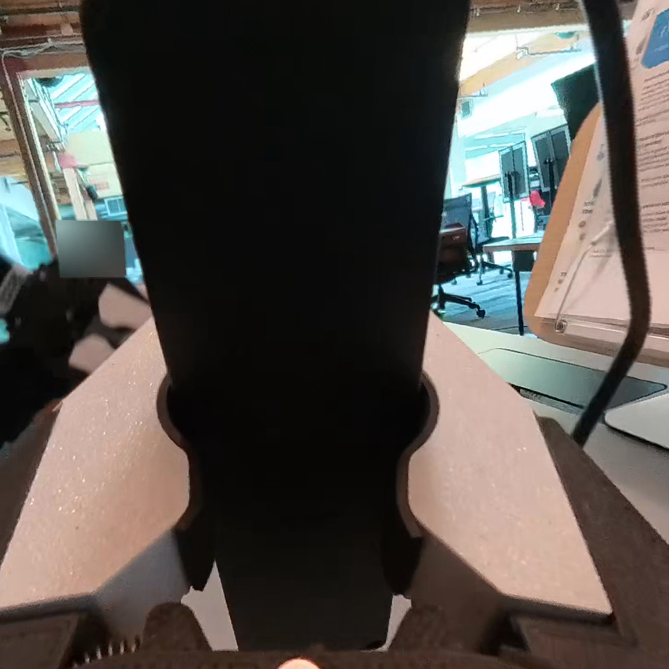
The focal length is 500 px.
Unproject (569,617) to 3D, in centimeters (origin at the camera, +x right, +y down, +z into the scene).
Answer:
(2.8, 3.5, 6.2)

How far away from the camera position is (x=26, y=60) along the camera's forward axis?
4.51 metres

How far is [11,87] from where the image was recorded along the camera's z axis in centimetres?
445.1

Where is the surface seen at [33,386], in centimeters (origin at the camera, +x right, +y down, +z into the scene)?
(-26.5, 4.7, 41.3)

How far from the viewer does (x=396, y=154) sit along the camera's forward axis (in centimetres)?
7.1

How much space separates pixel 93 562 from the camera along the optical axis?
62 mm

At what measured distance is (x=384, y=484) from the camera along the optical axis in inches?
4.07

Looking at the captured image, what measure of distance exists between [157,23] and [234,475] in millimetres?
76

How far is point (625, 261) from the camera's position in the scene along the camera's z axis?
4.57 inches

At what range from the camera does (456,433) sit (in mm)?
88

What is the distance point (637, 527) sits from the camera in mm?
74

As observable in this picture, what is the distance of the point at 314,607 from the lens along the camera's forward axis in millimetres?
118

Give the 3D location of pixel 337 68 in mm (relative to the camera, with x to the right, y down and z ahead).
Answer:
(0, -33, 64)
